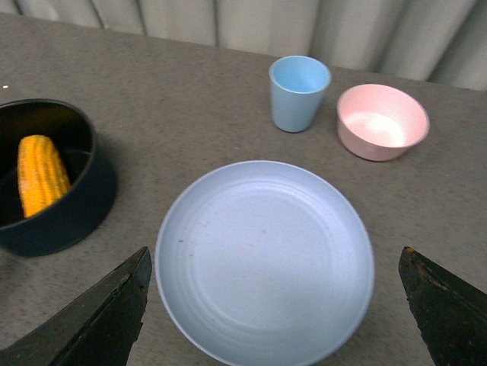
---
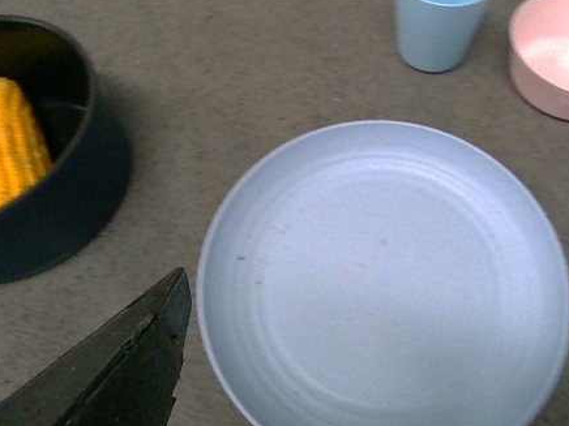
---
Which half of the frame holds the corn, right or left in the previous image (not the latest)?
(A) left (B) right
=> A
